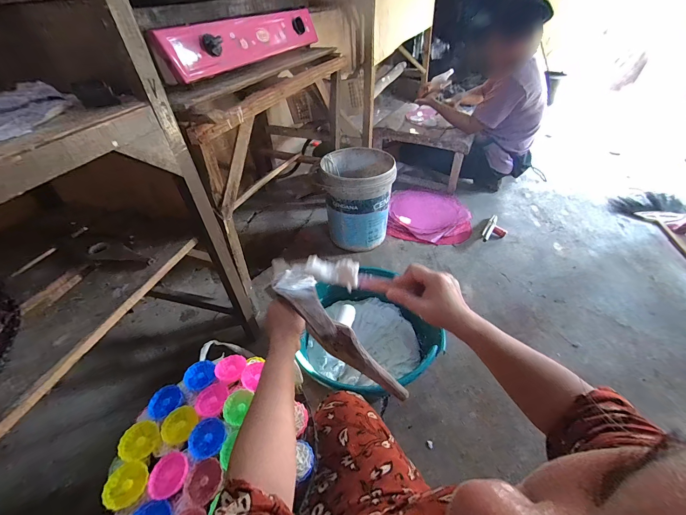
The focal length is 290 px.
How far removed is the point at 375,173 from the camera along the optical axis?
1.318 meters

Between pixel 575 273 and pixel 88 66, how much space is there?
5.358 ft

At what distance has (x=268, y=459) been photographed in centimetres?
32.7

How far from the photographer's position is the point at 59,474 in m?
0.811

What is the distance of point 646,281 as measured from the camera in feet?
3.678

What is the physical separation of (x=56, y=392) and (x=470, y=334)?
120.3 centimetres

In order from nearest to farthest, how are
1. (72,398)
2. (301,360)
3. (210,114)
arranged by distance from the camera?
(210,114)
(301,360)
(72,398)

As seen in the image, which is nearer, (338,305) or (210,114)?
(210,114)

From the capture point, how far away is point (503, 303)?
1.086 meters

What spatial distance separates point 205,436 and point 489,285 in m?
1.081

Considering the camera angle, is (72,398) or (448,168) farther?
(448,168)

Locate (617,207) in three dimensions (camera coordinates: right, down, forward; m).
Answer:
(1.569, -0.284, 1.649)

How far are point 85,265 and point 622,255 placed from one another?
1904mm

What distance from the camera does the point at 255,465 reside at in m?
0.319

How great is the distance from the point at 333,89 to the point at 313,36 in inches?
7.80

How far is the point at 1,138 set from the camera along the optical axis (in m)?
0.377

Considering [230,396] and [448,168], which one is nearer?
[230,396]

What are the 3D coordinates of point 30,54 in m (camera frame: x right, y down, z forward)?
(-0.592, -0.383, 0.545)

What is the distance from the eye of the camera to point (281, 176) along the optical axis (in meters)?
1.830

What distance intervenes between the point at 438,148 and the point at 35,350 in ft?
5.578

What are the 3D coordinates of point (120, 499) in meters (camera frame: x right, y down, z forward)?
(-0.352, 0.383, 0.456)

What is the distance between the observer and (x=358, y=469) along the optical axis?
52.2cm

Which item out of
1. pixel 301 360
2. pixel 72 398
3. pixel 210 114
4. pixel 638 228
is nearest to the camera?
pixel 210 114
